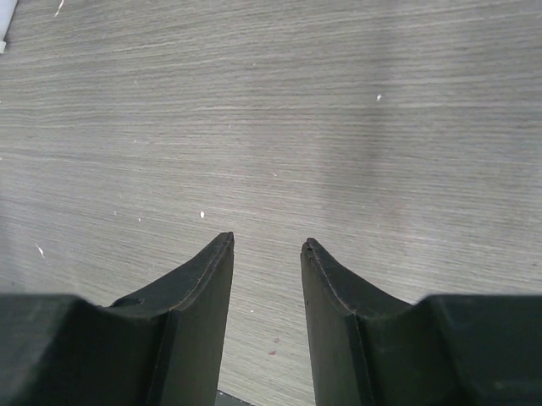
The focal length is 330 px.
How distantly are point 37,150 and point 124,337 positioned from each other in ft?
1.383

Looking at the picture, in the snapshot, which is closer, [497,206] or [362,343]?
[362,343]

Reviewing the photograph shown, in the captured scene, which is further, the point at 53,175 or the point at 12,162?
the point at 12,162

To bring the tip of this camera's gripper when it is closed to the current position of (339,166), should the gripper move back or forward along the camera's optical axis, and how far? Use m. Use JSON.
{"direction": "forward", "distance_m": 0.082}

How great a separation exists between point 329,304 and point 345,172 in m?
0.164

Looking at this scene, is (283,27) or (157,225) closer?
(283,27)

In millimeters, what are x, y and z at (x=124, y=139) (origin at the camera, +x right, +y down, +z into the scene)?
(-141, -60, 315)

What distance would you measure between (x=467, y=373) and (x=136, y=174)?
32.7 centimetres

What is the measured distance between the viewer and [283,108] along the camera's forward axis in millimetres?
239

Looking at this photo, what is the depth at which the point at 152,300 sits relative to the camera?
0.243ft

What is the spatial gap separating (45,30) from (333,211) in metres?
0.334

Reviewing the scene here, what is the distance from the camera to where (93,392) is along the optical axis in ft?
0.134

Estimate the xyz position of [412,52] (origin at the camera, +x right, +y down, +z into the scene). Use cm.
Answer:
(8.4, -8.9, 19.5)

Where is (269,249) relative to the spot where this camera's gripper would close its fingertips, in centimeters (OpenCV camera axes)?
(0.1, 2.0, 12.3)

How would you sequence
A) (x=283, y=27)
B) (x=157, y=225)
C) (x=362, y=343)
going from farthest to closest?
(x=157, y=225) > (x=283, y=27) > (x=362, y=343)

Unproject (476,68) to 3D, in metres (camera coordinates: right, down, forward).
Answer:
(0.114, -0.076, 0.184)

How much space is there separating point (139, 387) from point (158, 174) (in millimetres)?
270

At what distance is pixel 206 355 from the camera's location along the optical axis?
91 mm

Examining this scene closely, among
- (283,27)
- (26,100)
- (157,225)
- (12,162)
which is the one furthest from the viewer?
(12,162)

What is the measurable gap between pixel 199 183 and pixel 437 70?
19.6 centimetres

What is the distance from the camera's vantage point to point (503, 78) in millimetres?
180

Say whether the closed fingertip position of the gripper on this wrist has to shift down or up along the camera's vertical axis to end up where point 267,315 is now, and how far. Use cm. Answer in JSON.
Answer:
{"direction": "down", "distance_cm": 8.1}

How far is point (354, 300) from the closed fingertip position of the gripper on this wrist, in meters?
0.077

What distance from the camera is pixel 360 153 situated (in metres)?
0.223

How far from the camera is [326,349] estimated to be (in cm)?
8.3

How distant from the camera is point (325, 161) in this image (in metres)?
0.234

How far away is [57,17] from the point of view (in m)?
0.315
